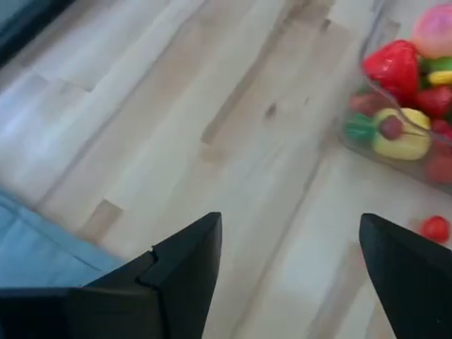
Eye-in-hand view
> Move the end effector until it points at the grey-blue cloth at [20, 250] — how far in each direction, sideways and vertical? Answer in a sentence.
Getting the TCP in line with the grey-blue cloth takes 217 mm to the left and 94 mm down.
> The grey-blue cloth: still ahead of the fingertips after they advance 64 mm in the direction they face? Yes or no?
yes
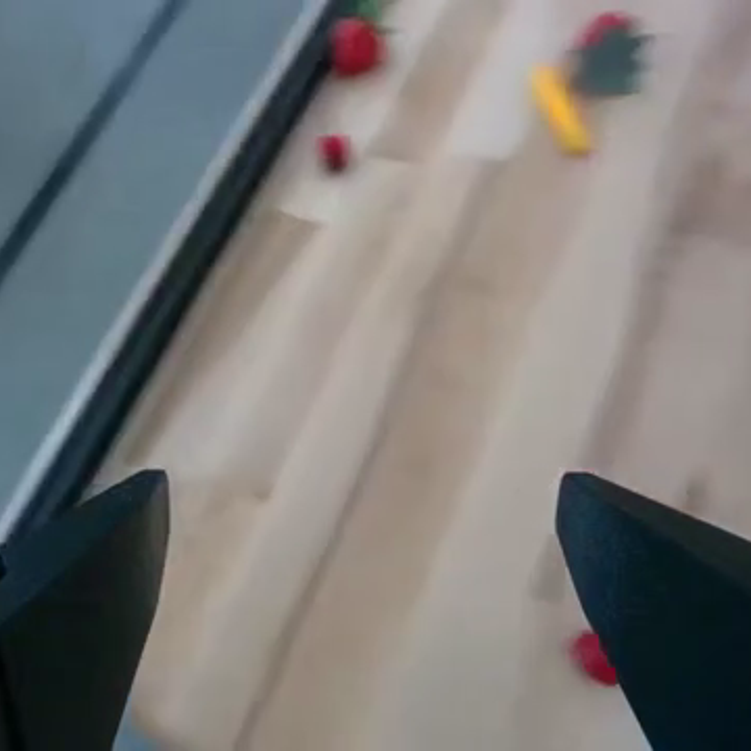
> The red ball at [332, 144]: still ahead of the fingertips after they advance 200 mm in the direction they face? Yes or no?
yes
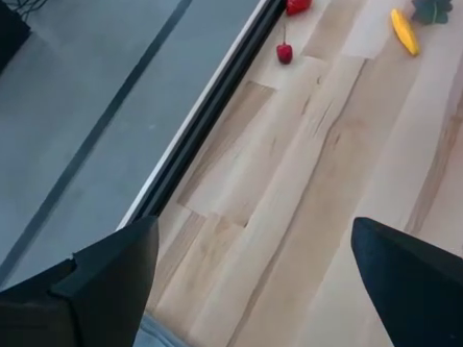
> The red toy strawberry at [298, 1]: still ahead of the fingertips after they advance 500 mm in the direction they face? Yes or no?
no
